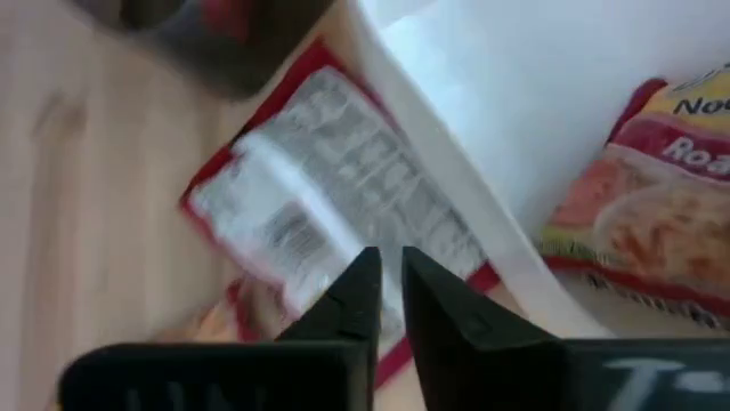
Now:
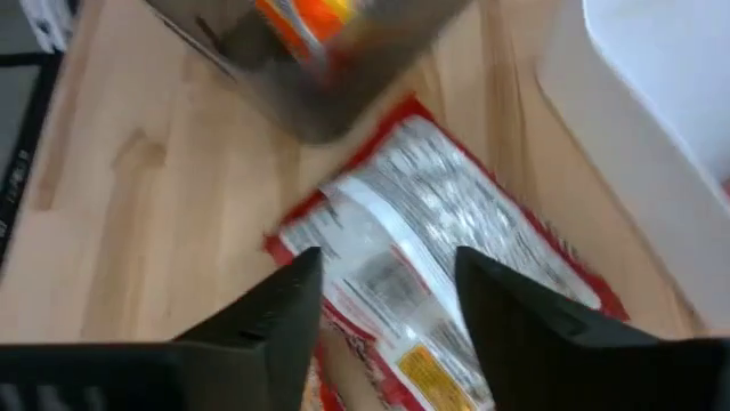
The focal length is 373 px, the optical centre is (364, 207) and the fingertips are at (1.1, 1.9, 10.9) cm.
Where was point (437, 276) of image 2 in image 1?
[337, 224]
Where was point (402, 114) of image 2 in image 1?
[312, 66]
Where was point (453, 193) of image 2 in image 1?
[353, 146]
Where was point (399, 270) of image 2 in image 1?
[302, 222]
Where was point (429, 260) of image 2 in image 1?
[330, 211]
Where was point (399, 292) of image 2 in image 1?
[303, 242]
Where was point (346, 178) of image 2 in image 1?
[256, 136]
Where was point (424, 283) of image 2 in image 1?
[325, 232]
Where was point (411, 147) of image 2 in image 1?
[317, 101]
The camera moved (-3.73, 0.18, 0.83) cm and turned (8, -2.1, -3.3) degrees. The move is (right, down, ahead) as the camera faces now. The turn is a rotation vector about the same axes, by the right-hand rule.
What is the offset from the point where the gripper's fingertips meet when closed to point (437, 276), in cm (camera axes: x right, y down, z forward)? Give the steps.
In image 1: (337, 224)
Lens distortion: small
Without the rotation = (337, 224) rotated by (-8, 2.1, 3.3) degrees = (348, 276)
Shift in x = 348 - 437 = -89 px
Pixels from centre = 348 - 364 = -16 px
Depth = (focal length × move right - pixels from centre × move ahead) / shift = (373 × (-3.73) - (-16) × 0.83) / (-89) = (-1391.29 - (-13.28)) / (-89) = -1378.01 / (-89) = 15.5 cm
Right of the camera = (x - centre x) × depth / focal length = (437 - 364) × 15.5 / 373 = 3.0 cm
Down from the camera = (y - centre y) × depth / focal length = (276 - 207) × 15.5 / 373 = 2.9 cm
Offset = (right, down, depth) - fingertips = (3.0, 2.9, 15.5) - (1.1, 1.9, 10.9) = (1.9, 1.0, 4.6) cm
Would the fingertips close on that exact spot? no
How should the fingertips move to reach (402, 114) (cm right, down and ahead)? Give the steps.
In image 1: (312, 66)
Lens distortion: small
Without the rotation = (312, 66) rotated by (-8, 2.1, 3.3) degrees = (334, 121)
Shift in x = 334 - 402 = -68 px
Pixels from centre = 334 - 364 = -30 px
Depth = (focal length × move right - pixels from centre × move ahead) / shift = (373 × (-3.73) - (-30) × 0.83) / (-68) = (-1391.29 - (-24.9)) / (-68) = -1366.39 / (-68) = 20.1 cm
Right of the camera = (x - centre x) × depth / focal length = (402 - 364) × 20.1 / 373 = 2.0 cm
Down from the camera = (y - centre y) × depth / focal length = (114 - 207) × 20.1 / 373 = -5.0 cm
Offset = (right, down, depth) - fingertips = (2.0, -5.0, 20.1) - (1.1, 1.9, 10.9) = (0.9, -6.9, 9.2) cm
Would the fingertips close on that exact spot? no
